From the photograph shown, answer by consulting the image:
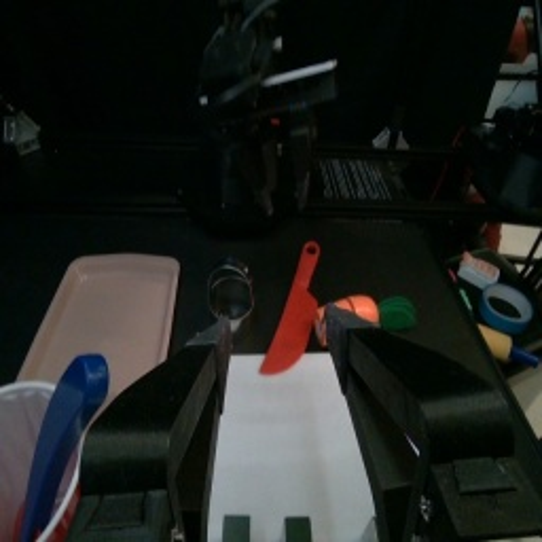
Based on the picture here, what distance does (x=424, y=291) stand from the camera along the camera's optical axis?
1.429 feet

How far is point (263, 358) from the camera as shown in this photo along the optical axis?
14.15 inches

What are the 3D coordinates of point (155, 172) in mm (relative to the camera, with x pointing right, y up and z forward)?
(-202, 137, 569)

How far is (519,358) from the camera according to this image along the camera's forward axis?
499 mm

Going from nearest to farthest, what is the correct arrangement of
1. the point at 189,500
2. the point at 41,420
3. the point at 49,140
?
the point at 189,500 → the point at 41,420 → the point at 49,140

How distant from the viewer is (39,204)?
0.494 m

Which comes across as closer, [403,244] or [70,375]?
[70,375]

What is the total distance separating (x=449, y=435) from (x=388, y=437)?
4.1 cm

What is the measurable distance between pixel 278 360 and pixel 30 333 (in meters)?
0.279

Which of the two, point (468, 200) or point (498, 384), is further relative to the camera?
point (468, 200)

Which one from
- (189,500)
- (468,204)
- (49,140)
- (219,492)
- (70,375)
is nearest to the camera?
(189,500)

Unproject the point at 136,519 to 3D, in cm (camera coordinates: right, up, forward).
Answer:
(-2.8, -3.7, 6.6)

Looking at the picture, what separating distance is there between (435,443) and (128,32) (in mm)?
687

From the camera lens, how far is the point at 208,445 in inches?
4.31

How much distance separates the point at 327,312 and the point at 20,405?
21.6cm

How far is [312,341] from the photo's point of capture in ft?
1.240

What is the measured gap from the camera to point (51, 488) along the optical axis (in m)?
0.192

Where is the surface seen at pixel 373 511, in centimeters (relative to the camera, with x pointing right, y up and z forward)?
(8.7, -15.0, 27.5)

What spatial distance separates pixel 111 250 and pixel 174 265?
101mm

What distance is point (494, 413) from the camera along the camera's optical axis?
72 mm

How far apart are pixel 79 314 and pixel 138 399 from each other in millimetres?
354

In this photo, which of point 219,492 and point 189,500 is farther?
point 219,492

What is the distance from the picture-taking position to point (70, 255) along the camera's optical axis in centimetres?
44.0
